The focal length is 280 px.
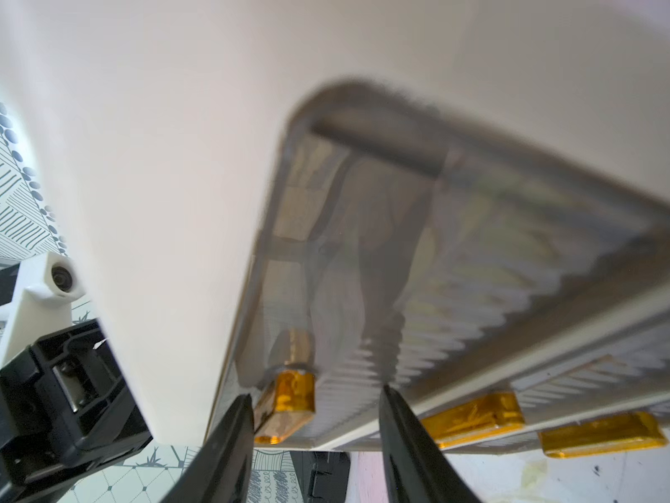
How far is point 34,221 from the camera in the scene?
0.500m

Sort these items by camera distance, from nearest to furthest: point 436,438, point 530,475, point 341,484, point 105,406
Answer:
point 436,438
point 105,406
point 530,475
point 341,484

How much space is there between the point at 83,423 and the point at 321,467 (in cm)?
37.9

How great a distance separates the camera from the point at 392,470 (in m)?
0.085

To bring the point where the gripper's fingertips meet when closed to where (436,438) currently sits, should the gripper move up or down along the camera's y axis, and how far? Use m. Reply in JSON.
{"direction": "down", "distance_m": 0.020}

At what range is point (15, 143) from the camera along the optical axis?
0.384 metres

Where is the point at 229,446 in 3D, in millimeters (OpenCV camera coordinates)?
(-27, 45, 69)

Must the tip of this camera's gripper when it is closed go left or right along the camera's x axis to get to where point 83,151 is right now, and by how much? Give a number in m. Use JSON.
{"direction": "left", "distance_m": 0.027}

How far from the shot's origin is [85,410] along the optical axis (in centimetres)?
13.5

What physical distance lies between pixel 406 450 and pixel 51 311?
0.247 meters

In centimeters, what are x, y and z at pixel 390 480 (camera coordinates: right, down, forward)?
(1.6, 6.4, 8.7)

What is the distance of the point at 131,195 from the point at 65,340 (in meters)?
0.175

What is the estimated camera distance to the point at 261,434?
0.099 metres

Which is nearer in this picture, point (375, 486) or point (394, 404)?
point (394, 404)

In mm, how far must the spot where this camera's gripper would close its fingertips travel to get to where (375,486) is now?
376

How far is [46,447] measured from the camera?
12.8cm

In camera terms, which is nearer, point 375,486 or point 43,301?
point 43,301

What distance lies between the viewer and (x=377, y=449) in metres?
0.168

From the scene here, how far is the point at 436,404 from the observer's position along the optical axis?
0.108 metres

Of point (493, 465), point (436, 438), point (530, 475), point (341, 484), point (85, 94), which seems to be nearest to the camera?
point (85, 94)

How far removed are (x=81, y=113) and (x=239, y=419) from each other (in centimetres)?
7.6

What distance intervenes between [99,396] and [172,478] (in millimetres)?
512

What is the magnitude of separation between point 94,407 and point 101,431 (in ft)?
0.041

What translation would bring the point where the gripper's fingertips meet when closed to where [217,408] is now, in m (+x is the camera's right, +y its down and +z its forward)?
(-0.036, 0.004, 0.003)

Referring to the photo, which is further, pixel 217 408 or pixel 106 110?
pixel 217 408

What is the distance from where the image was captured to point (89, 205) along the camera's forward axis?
39 mm

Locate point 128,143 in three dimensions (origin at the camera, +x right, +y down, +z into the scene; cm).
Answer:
(-2.8, -1.4, 3.6)
